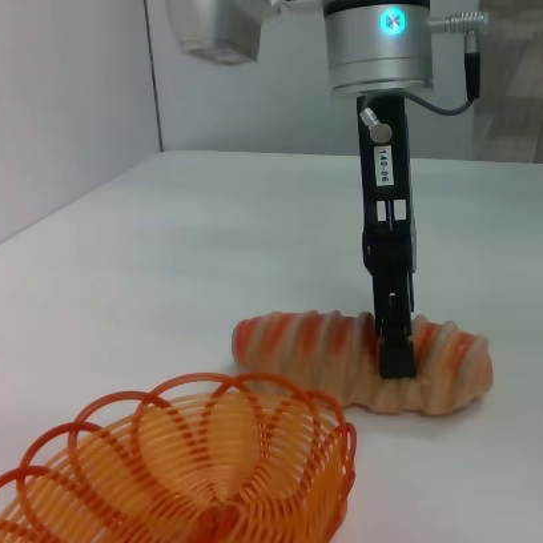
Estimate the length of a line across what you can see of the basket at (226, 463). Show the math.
True size ≈ 12.9 cm
Opposite edges: (23, 458), (353, 458)
Apparent size = 353 − 23 = 330 px
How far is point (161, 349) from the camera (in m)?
0.494
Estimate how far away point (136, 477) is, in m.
0.349
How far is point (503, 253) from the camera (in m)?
0.615
